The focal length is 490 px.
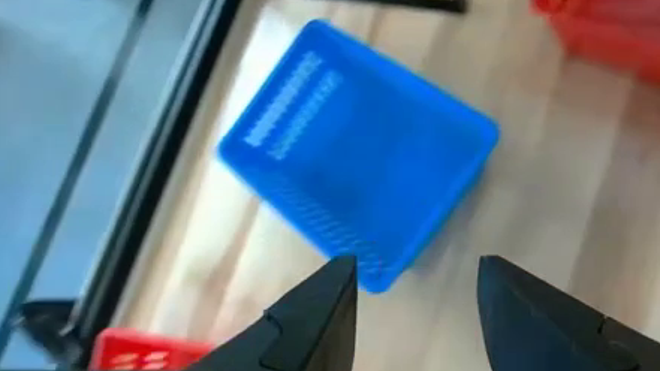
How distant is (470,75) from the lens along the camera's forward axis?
1.075 feet

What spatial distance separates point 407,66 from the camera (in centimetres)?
35.1

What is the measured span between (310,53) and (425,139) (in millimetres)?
98

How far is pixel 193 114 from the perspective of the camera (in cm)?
43.0

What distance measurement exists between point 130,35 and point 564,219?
184.3 cm

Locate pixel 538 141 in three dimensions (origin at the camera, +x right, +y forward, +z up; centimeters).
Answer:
(13.2, 29.6, 2.8)

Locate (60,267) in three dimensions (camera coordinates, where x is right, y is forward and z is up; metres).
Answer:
(-0.882, 1.688, -0.270)

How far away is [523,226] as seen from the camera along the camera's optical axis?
28.8cm

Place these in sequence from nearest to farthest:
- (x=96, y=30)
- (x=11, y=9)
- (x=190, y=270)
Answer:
(x=190, y=270) < (x=96, y=30) < (x=11, y=9)

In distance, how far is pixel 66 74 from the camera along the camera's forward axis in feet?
6.314

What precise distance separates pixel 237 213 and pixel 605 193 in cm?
26.2

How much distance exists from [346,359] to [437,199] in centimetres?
24.0

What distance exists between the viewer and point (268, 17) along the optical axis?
0.423m

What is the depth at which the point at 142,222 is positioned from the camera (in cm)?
41.8

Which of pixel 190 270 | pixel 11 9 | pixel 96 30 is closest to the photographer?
pixel 190 270

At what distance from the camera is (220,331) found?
367mm

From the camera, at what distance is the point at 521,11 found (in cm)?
32.2

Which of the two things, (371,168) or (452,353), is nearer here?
(452,353)

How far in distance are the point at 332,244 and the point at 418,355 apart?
8.9cm

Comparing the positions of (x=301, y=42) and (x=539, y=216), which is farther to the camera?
(x=301, y=42)

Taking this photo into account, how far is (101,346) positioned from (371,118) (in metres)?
0.241

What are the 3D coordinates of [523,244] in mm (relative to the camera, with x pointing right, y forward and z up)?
(118, 285, -36)

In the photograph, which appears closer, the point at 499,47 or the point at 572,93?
the point at 572,93
